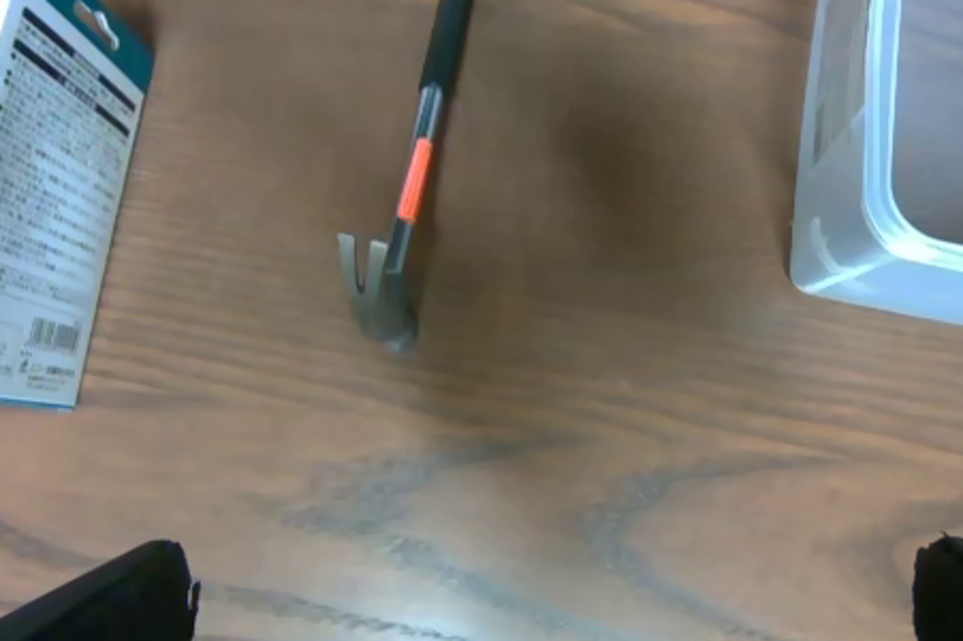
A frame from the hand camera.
**Question:** distance left right from fingers to the container @ (846, 242) (meters)?
**Answer:** right by 0.089 m

**Question:** In the direction the gripper is pointing, how far off is the container @ (846, 242) (meters)?
**Answer:** 0.145 m

